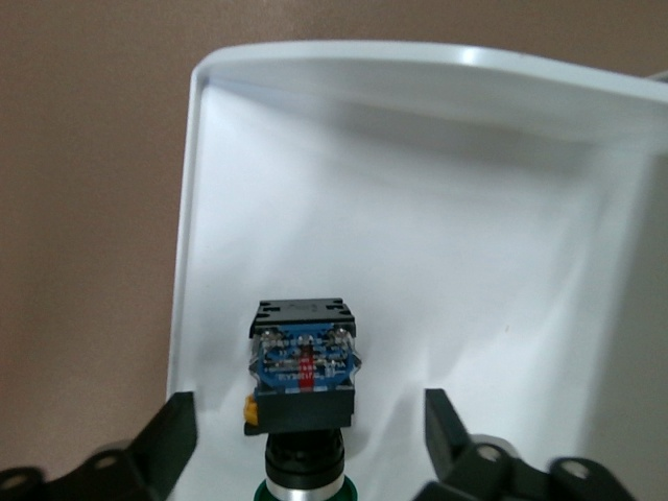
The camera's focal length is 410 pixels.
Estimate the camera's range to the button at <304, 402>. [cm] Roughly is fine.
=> That's 13 centimeters.
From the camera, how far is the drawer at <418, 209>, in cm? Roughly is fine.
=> Close to 16 centimeters.
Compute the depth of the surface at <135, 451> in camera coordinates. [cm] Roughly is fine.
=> 11 centimeters from the camera.
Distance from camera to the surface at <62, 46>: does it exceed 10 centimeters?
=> Yes
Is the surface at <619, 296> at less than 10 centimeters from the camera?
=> No
